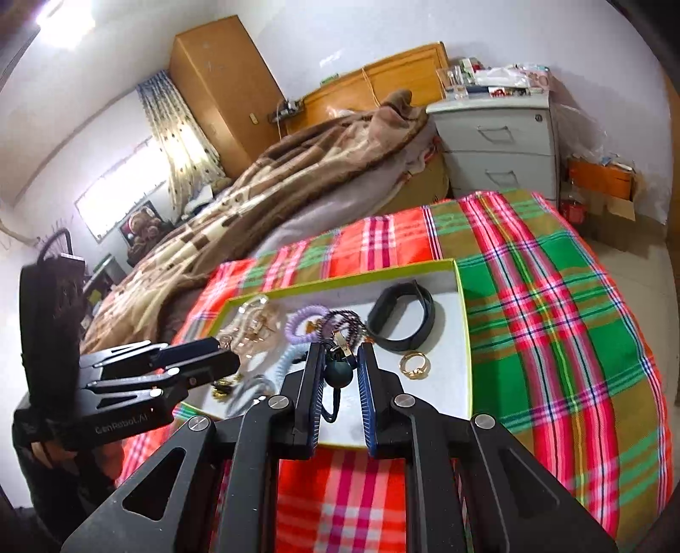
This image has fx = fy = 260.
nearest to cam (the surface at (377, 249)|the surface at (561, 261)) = the surface at (561, 261)
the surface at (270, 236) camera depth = 59.5 cm
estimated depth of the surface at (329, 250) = 34.9 cm
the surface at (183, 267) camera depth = 72.2 cm
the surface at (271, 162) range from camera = 131.5 cm
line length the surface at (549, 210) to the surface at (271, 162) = 138.3 cm
